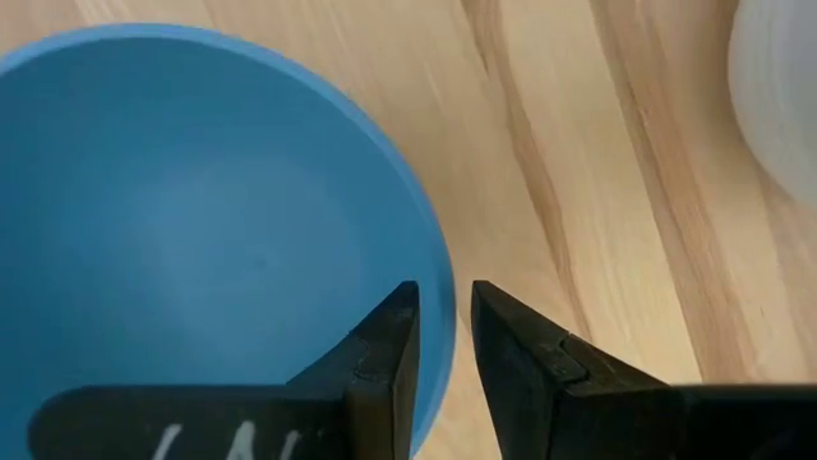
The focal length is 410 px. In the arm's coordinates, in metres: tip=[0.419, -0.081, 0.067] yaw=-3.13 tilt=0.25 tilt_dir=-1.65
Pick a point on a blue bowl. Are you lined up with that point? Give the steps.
Blue bowl: pixel (220, 222)
Going straight down, the gripper lands at: (432, 261)
Error right in the image ~ -0.083 m
Error up in the image ~ 0.018 m
Image right, in the arm's axes = (cos(yaw), sin(yaw)) = (cos(-3.13), sin(-3.13)) = (-1.000, -0.012)
Image up, in the arm's axes = (-sin(yaw), cos(yaw)) = (0.012, -1.000)
Move = error right * image right + error up * image up = -0.083 * (-1.000, -0.012) + 0.018 * (0.012, -1.000) = (0.083, -0.017) m
Goal = tip + move = (0.419, -0.081) + (0.083, -0.017) = (0.502, -0.098) m
Distance to move = sqrt(0.083**2 + (-0.017)**2) = 0.085 m
Lined up (within 0.02 m)? 0.085 >= 0.02, so no
